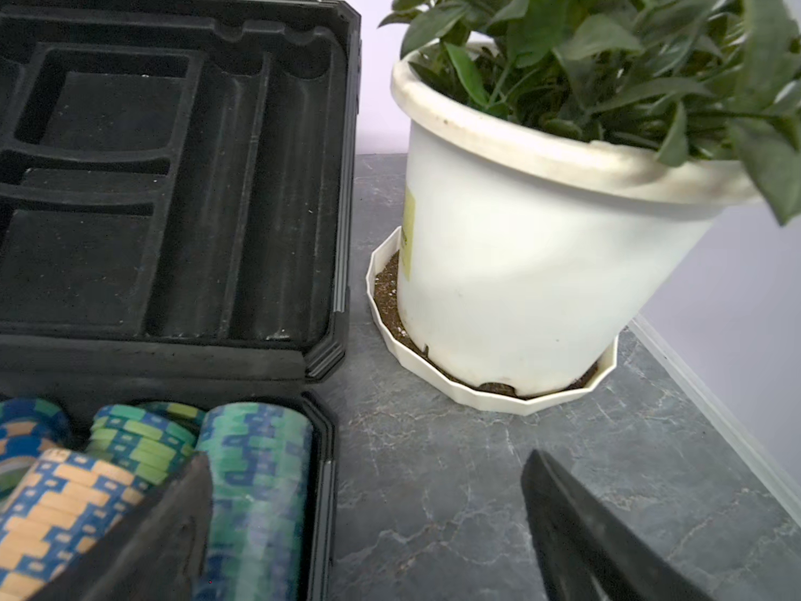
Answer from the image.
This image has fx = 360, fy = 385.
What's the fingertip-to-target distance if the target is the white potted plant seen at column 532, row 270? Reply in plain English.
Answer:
That's about 0.095 metres.
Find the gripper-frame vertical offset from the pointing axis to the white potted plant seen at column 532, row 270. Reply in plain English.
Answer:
You'd move 0.025 metres up.
